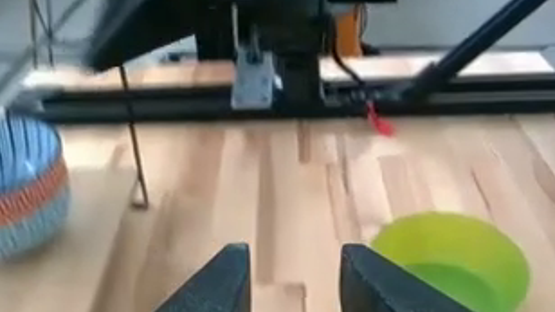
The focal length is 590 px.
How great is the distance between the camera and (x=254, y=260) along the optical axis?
0.522 metres

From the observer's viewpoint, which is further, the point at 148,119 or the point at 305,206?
the point at 148,119

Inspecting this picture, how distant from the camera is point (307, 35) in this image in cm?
67.2

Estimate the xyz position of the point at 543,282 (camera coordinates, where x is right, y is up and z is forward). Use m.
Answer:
(0.220, -0.105, 0.494)

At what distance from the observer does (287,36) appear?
676 mm

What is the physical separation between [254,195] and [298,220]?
0.197ft

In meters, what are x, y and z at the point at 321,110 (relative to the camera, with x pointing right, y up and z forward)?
(0.053, 0.055, 0.727)

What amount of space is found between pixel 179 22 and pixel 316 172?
12.08 inches

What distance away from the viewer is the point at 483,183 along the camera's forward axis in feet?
2.013

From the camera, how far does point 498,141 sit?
2.220 feet

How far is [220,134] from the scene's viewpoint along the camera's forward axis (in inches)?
27.83

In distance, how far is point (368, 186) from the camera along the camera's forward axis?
612 millimetres

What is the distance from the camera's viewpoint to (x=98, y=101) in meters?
0.755

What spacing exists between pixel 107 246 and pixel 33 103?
36.2cm

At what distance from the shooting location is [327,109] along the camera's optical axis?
0.725 meters

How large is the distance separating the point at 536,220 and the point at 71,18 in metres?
3.351

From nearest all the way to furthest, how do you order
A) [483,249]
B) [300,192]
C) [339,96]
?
1. [483,249]
2. [300,192]
3. [339,96]

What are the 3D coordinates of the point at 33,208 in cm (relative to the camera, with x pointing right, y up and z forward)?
(-18.4, -3.9, 42.7)

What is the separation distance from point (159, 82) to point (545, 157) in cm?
49.2

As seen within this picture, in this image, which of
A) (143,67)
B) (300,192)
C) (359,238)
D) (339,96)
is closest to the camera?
(359,238)

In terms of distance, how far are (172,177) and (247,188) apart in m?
0.086

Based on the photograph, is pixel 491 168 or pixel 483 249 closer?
pixel 483 249

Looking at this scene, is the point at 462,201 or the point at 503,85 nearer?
the point at 462,201
